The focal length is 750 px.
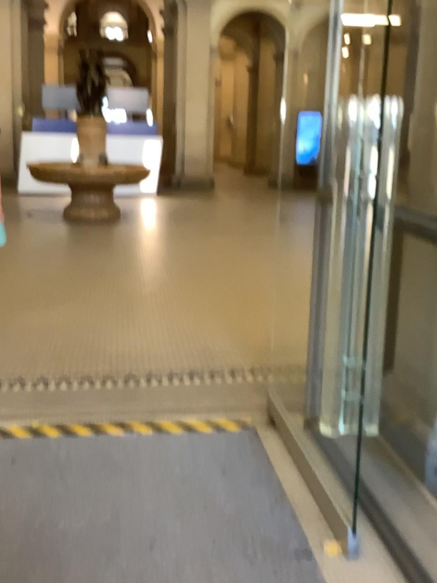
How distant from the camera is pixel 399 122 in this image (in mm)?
3032

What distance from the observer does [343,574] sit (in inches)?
99.1

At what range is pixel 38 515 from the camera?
2828 millimetres

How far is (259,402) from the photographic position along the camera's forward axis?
159 inches

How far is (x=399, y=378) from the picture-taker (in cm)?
362

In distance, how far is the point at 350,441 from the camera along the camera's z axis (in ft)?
10.1

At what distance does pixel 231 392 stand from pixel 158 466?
1.00 meters

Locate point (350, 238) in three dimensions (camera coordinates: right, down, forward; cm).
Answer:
(45, -18, 256)

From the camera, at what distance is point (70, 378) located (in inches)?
170

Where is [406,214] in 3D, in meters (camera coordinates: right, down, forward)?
(0.59, -0.24, 2.38)

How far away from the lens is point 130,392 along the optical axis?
4152mm

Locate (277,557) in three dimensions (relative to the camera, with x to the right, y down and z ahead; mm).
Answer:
(200, 902, 2601)

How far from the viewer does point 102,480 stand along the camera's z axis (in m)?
3.12

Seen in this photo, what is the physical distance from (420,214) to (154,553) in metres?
1.45
